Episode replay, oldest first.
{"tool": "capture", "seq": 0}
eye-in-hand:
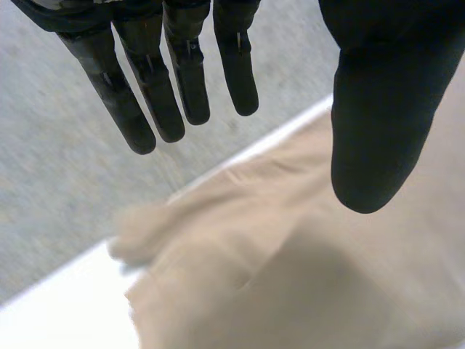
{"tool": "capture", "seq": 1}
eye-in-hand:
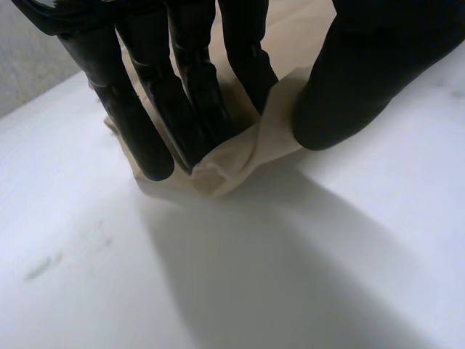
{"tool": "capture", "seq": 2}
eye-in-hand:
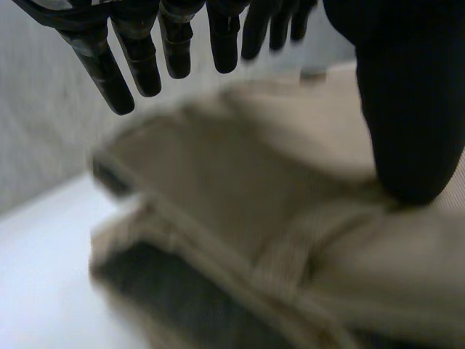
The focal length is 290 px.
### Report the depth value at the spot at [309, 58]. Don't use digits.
one hundred centimetres

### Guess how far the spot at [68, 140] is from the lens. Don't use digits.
fifty-four centimetres

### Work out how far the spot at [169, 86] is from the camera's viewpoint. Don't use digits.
sixty-six centimetres

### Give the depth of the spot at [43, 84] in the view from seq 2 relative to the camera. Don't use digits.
fifty centimetres

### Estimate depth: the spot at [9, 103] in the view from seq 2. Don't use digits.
forty-eight centimetres

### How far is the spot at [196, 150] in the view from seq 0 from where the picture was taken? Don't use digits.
seventy-one centimetres

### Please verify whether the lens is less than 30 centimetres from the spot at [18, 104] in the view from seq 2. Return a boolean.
false

